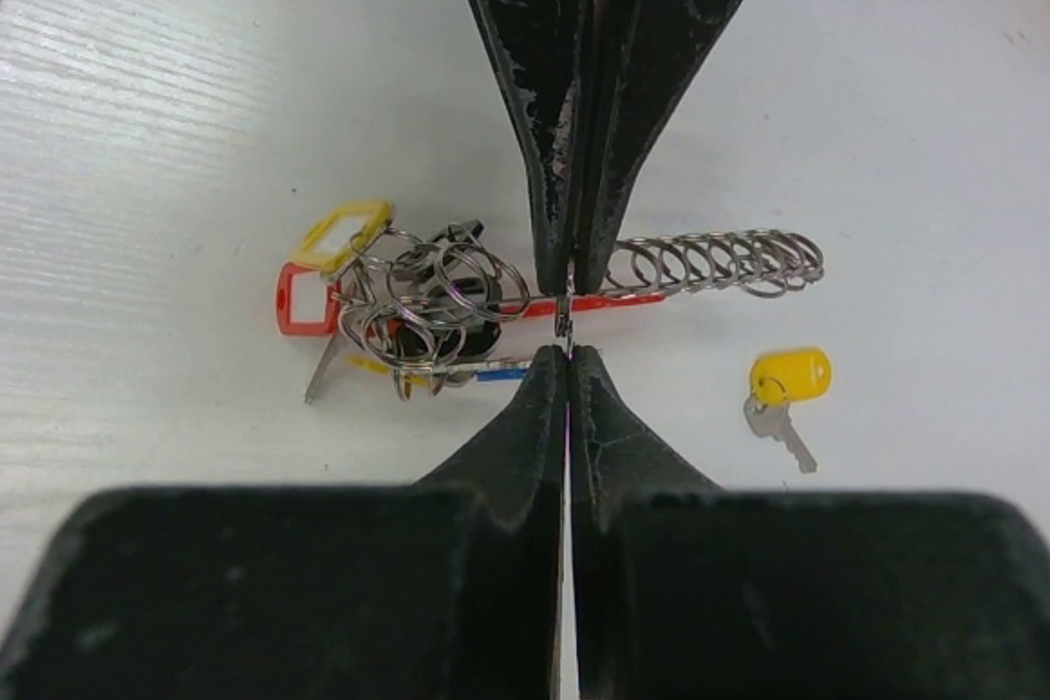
If a sheet slid horizontally across the camera's lens and covered the yellow tag near (785, 377) before the red-tagged key near (308, 302), which side did it come in from, left or right? right
Sweeping the yellow tag near (785, 377) farther from the red-tagged key near (308, 302): fingers go on which side of the yellow tag near (785, 377), right or left, in the camera view? left
If they were exactly equal in size, which would fill more of the frame: the yellow tag near (785, 377) or the red-tagged key near (308, 302)? the red-tagged key
